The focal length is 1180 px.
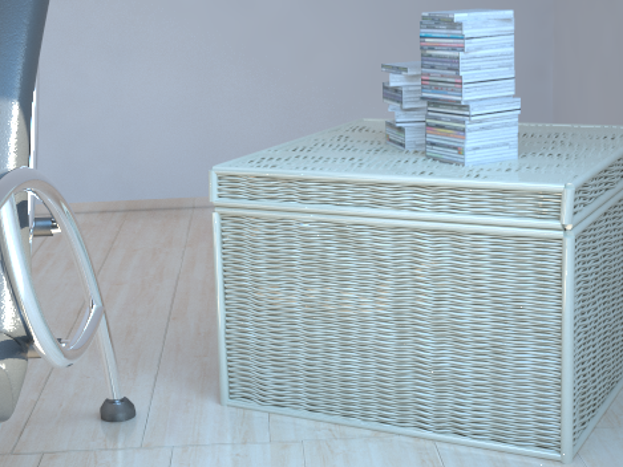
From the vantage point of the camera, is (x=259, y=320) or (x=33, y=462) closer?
(x=33, y=462)

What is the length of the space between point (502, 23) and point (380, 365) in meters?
0.70

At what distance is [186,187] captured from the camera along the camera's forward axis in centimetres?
451

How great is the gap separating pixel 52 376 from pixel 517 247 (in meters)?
1.16

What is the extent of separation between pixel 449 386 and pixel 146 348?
2.97ft

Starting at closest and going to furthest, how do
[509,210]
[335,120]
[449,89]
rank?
[509,210]
[449,89]
[335,120]

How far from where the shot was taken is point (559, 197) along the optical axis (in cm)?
207

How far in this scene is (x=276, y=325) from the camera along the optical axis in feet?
7.85

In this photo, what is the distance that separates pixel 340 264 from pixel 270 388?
33 cm

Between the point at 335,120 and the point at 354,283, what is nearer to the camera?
the point at 354,283

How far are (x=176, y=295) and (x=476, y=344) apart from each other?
132 centimetres

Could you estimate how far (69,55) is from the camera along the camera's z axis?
4.37 m

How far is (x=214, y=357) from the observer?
279cm

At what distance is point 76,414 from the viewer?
8.07 ft

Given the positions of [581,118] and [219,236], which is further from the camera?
[581,118]

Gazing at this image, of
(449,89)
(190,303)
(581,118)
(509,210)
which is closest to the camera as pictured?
(509,210)

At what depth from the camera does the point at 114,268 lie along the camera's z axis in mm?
3644

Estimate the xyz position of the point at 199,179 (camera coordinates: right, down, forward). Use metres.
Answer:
(-0.43, -0.21, 4.50)

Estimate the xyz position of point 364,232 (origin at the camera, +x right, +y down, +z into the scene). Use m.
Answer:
(0.10, 0.00, 2.25)

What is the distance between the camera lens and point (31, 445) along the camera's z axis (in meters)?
2.31

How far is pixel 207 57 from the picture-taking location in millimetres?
4398

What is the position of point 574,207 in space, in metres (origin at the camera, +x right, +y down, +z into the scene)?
(0.47, -0.05, 2.14)

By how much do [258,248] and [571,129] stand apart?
0.82 m
